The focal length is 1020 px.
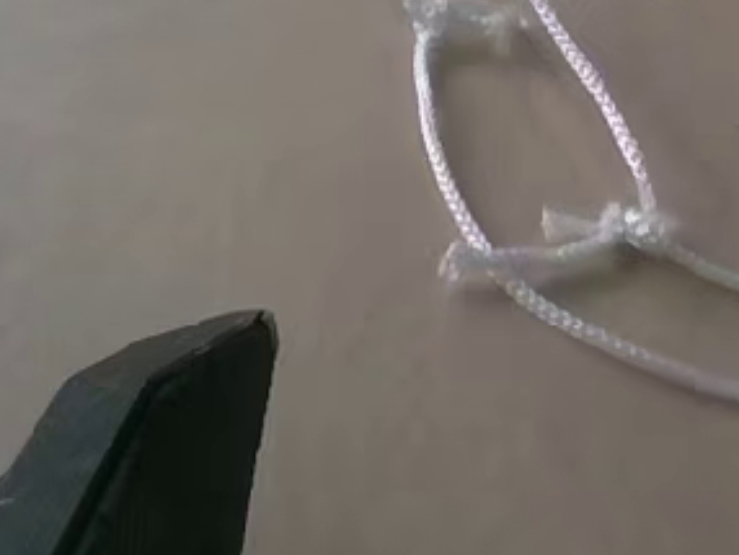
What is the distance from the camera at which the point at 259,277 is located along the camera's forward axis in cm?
16.7

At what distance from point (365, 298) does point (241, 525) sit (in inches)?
3.00

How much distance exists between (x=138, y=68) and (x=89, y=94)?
0.034ft

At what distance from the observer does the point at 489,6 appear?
210 millimetres

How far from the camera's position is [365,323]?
0.162 meters

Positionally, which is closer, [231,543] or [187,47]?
[231,543]

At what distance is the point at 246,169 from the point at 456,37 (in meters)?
0.054

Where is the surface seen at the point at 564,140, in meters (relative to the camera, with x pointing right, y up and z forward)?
(0.037, 0.026, 0.188)

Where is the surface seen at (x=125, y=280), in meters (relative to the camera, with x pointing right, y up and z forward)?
(-0.037, 0.000, 0.167)

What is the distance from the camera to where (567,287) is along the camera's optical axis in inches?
6.56

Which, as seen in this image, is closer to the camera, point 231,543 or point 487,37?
point 231,543

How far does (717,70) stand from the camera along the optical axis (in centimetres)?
20.3

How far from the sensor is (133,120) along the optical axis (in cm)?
18.9

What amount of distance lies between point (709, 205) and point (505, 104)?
0.043m

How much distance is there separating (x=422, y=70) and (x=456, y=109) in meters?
0.010

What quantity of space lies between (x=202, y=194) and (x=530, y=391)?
6.5 centimetres

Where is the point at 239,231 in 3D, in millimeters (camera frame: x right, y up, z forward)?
(-21, 8, 173)

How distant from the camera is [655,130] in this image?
19.0 centimetres

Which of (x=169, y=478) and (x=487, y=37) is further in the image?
(x=487, y=37)

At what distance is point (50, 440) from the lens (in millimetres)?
73

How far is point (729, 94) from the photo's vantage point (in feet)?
0.653
